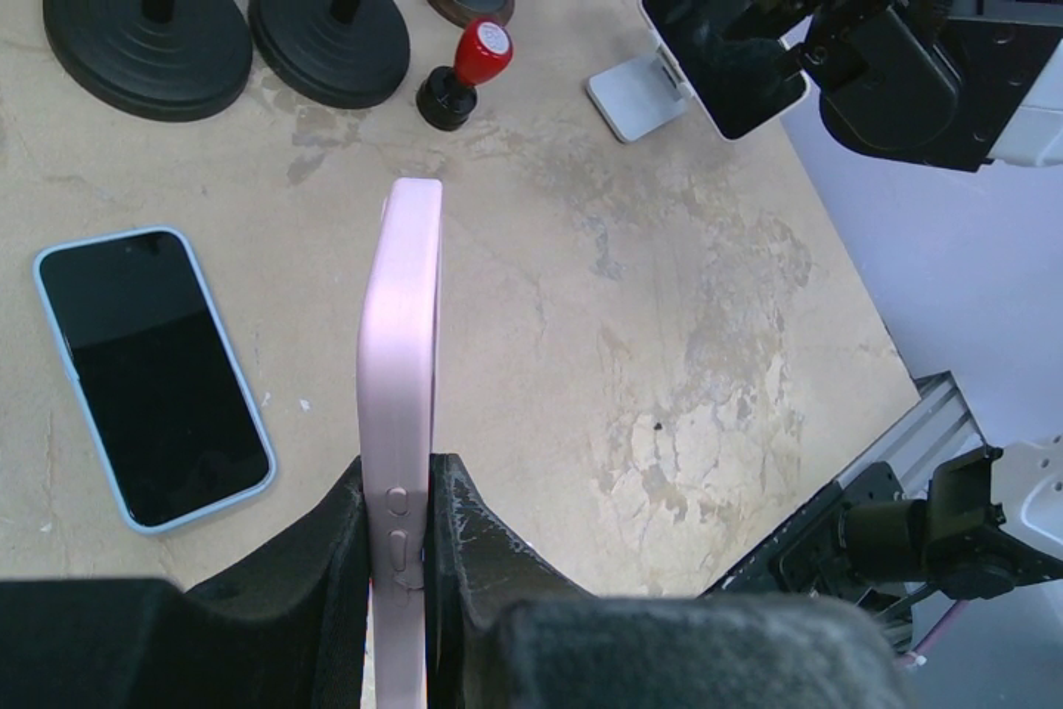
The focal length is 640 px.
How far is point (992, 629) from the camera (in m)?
0.59
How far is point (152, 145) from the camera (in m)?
0.36
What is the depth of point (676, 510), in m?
0.47
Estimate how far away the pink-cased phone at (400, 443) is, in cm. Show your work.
Actual size: about 1.2 cm
Edges: (361, 442), (431, 444)
Apparent size = sqrt((431 - 361)^2 + (444 - 442)^2) = 70 px
Depth = focal length * actual size / apparent size = 640 * 1.2 / 70 = 11.0 cm
